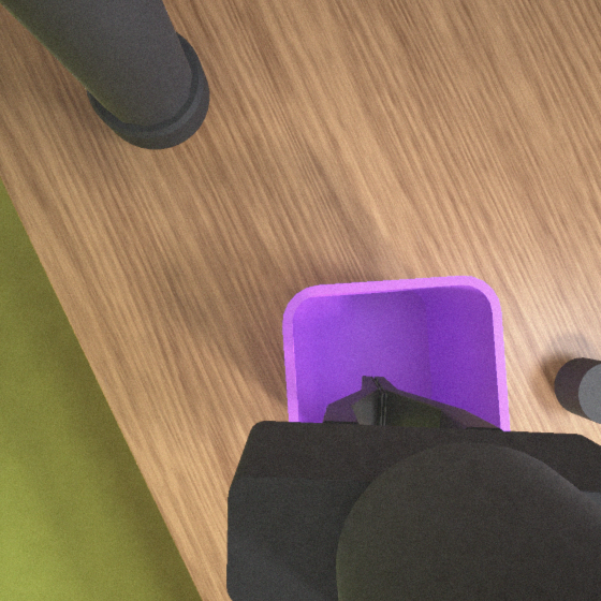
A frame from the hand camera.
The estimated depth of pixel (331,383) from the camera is 24.6 cm.
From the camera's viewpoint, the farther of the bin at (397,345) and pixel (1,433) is pixel (1,433).
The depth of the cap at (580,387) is 23.2 cm.
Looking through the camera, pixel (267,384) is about 24.7 cm away.
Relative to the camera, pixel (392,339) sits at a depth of 24.8 cm.
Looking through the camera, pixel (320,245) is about 25.0 cm away.
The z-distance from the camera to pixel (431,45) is 25.4 cm.
